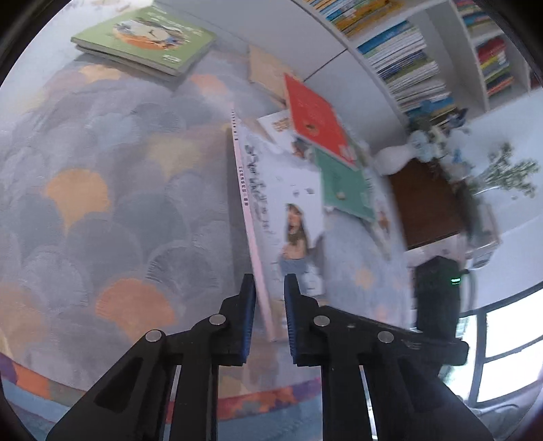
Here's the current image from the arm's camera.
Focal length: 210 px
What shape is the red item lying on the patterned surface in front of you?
Flat and rectangular
What's the camera's distance to the surface at (339, 69)?
44.3 cm.
which one is more distant the spot located at (394, 159) or the spot located at (101, 169)
The spot located at (394, 159).
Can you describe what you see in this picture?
A black gripper is at a thin, pale book above a patterned surface with other books on it, and shelves full of books stand in the background.
what depth is the teal book located at (346, 186) at
32.0 cm.
hey which is further back, the red book located at (316, 115) or the spot located at (425, 203)
The spot located at (425, 203).
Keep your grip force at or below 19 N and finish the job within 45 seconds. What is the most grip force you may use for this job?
I may use at most 19 N of grip force.
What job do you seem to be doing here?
I seem to be picking up or placing a thin book.
